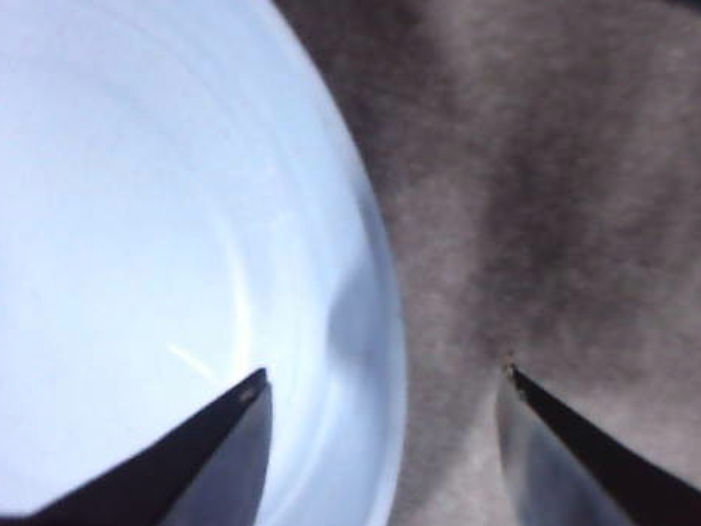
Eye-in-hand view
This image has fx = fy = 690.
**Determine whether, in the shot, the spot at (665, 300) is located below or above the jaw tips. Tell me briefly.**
The spot at (665, 300) appears above the jaw tips in the shot.

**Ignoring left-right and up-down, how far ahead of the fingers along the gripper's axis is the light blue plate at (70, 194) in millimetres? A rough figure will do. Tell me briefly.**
Roughly 39 millimetres ahead of the tips.

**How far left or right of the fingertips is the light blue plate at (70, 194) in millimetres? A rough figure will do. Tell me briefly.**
About 73 millimetres left.

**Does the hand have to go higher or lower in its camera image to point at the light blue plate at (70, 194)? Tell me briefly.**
Shift up.

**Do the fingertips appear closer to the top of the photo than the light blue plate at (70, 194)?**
No.

